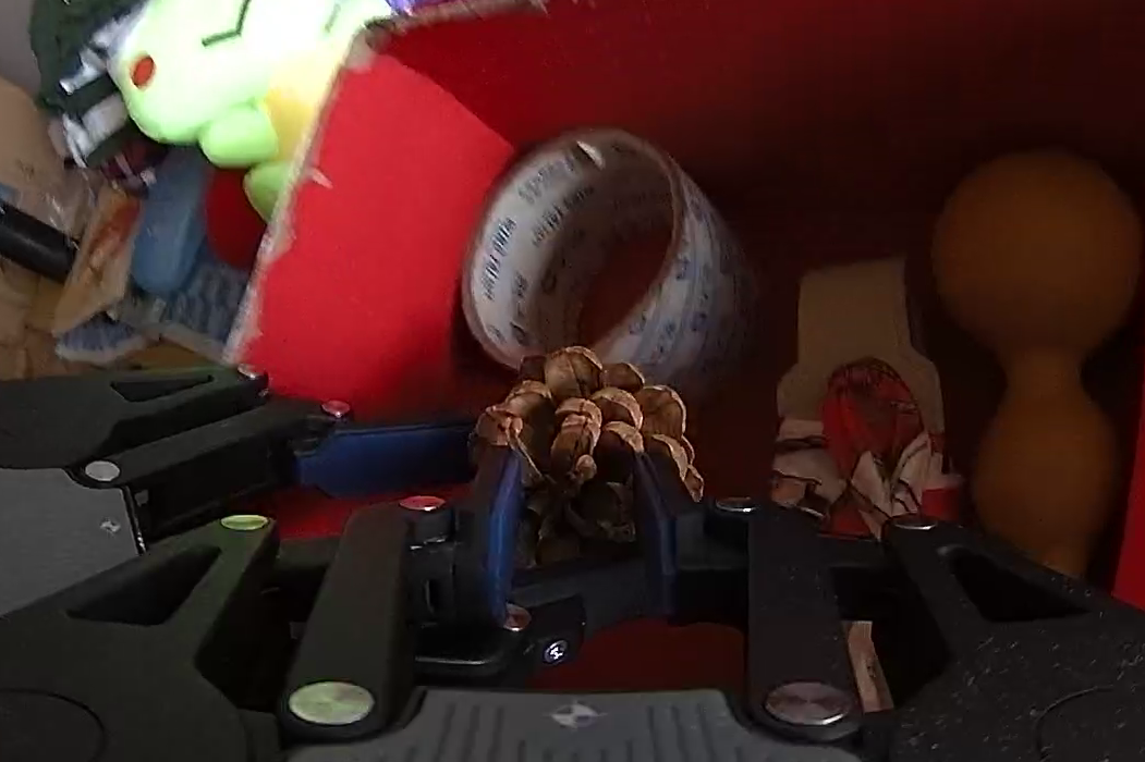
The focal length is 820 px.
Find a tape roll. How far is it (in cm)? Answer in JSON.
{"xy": [609, 247], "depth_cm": 30.3}
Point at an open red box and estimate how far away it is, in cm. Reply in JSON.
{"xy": [403, 171], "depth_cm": 24.1}
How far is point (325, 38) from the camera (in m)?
0.417
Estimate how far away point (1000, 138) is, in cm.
18.6
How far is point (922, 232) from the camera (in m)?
0.230
